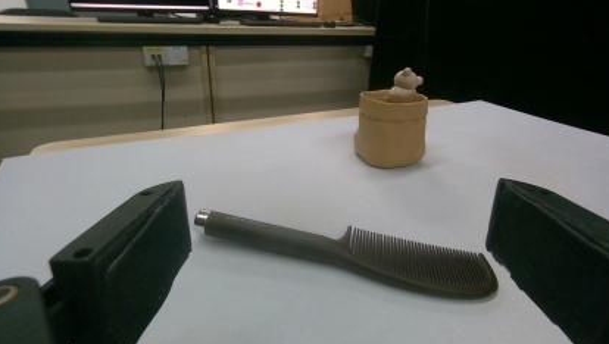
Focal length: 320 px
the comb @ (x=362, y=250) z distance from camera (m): 0.231
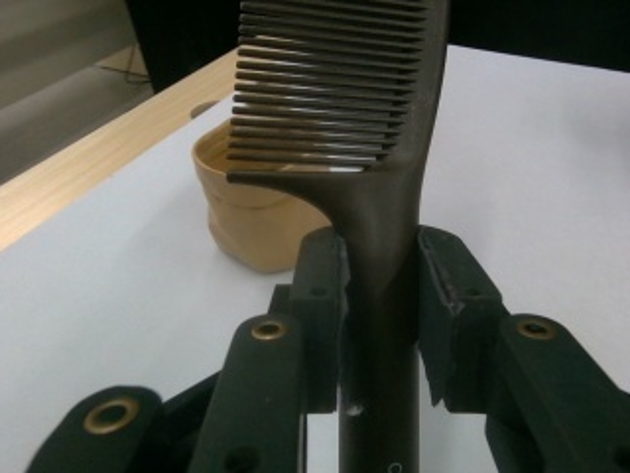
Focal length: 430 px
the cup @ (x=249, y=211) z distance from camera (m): 0.233
